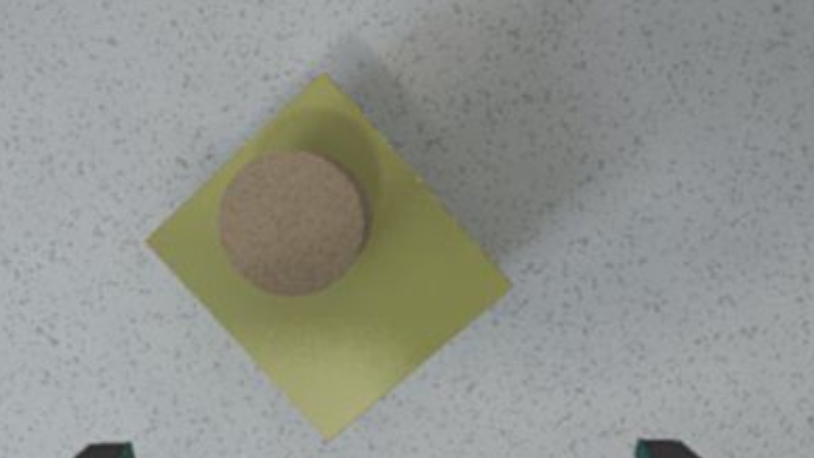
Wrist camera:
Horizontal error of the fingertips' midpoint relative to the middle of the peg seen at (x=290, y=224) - 0.05 m
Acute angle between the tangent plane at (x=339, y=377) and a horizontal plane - 0°
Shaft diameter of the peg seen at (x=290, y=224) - 0.03 m
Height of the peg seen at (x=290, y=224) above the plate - 0.02 m
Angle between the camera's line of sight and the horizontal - 85°
